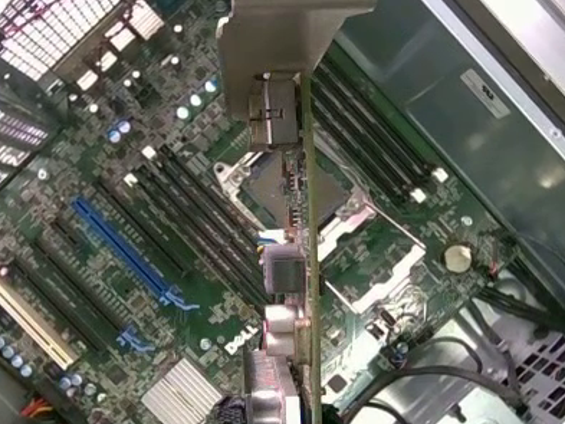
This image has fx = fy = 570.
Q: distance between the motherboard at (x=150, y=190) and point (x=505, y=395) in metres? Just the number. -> 0.262
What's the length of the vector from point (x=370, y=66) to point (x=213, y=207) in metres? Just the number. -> 0.144
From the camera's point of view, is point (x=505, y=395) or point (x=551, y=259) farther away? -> point (x=551, y=259)
